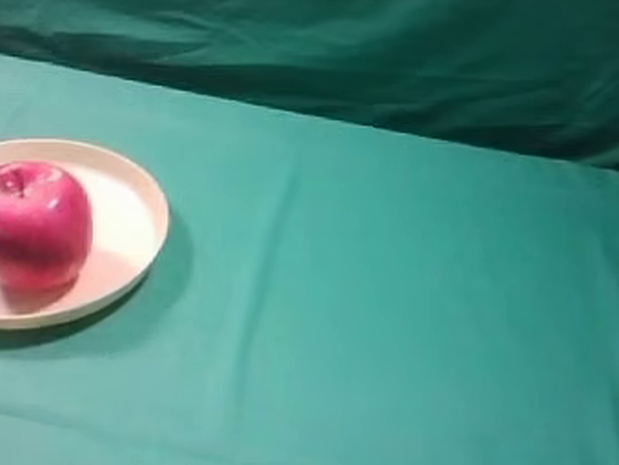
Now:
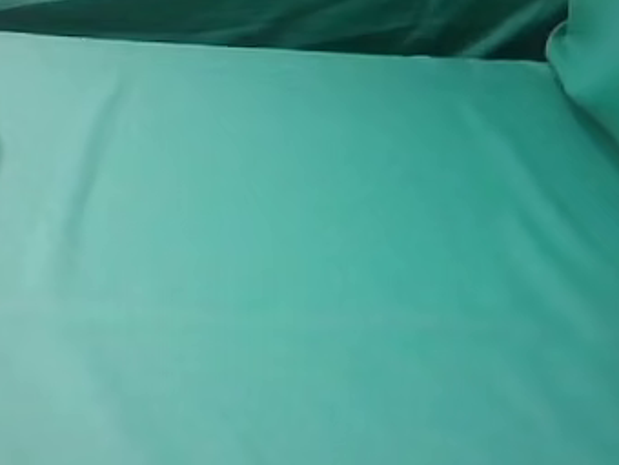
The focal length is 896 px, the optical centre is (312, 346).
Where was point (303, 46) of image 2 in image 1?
[459, 127]
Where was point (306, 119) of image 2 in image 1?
[448, 243]
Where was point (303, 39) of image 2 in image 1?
[460, 121]
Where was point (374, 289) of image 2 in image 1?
[474, 463]
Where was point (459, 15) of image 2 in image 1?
[611, 121]
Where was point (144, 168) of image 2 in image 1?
[305, 292]
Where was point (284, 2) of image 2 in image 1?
[449, 90]
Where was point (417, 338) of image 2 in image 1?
out of view
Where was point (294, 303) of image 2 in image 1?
out of view
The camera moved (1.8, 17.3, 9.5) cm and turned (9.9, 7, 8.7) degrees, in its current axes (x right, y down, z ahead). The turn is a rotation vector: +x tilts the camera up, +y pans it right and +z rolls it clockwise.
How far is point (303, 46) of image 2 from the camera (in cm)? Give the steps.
In image 1: (459, 127)
Lens distortion: small
Without the rotation = (459, 127) rotated by (-9.9, -7, -8.7) degrees = (324, 276)
Disparity in y = 276 - 46 = 230 px
Pixels from centre = 276 - 346 = -70 px
Depth = (focal length * move down - pixels from centre * move ahead) / disparity = (896 * 17.3 - (-70) * 9.5) / 230 = (15500.8 - (-665)) / 230 = 16165.8 / 230 = 70.3 cm
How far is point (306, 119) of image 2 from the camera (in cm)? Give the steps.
In image 1: (448, 243)
Lens distortion: small
Without the rotation = (448, 243) rotated by (-9.9, -7, -8.7) degrees = (332, 387)
Disparity in y = 387 - 119 = 268 px
Pixels from centre = 387 - 346 = 41 px
Depth = (focal length * move down - pixels from centre * move ahead) / disparity = (896 * 17.3 - 41 * 9.5) / 268 = (15500.8 - 389.5) / 268 = 15111.3 / 268 = 56.4 cm
